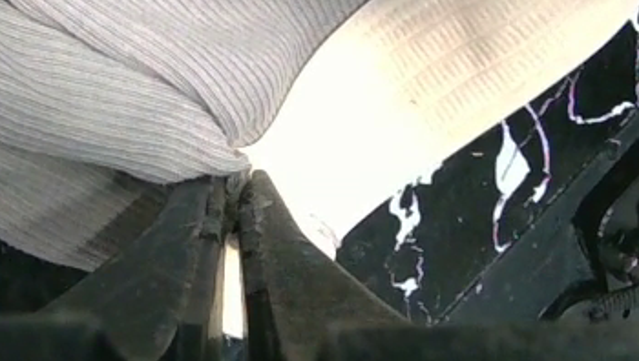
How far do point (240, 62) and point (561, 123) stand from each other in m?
0.144

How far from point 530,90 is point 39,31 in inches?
4.28

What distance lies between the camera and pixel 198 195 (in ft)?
0.406

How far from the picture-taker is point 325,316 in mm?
82

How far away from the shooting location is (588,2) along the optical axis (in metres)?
0.173

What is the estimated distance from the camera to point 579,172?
10.27 inches

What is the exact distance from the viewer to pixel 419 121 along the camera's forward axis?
0.161 m

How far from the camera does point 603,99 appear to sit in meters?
0.253

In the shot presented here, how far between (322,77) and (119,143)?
0.149 feet

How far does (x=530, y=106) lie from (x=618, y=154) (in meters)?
0.064

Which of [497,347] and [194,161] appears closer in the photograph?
[497,347]

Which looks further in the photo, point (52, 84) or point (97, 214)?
point (97, 214)

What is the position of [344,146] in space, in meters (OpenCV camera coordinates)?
(0.004, -0.007, 0.153)

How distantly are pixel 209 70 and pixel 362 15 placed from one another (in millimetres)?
39

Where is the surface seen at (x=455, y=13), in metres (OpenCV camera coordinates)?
(0.027, -0.034, 0.159)

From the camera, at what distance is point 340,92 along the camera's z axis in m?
0.149

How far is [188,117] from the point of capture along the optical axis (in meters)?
0.120

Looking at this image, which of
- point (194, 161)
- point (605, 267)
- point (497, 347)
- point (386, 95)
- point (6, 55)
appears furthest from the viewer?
point (605, 267)

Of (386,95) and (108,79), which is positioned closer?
(108,79)

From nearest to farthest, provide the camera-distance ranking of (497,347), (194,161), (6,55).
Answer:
(497,347)
(6,55)
(194,161)

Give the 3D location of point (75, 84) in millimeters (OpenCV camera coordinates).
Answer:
(-33, -13, 104)

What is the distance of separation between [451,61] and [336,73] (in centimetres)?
2.7

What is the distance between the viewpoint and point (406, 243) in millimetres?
210
